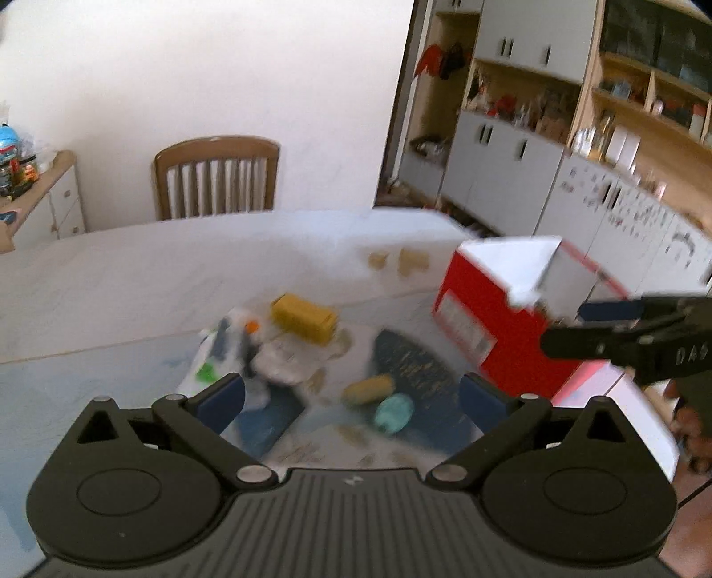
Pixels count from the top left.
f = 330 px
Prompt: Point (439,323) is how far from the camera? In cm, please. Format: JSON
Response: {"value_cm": 44.9}

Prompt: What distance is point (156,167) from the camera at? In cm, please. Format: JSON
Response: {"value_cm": 90.5}

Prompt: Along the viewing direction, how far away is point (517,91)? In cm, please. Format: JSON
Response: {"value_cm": 210.0}

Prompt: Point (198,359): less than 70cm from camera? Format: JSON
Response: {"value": true}

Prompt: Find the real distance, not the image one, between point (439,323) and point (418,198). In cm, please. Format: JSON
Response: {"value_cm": 278.8}

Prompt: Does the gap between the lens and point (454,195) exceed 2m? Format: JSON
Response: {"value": true}

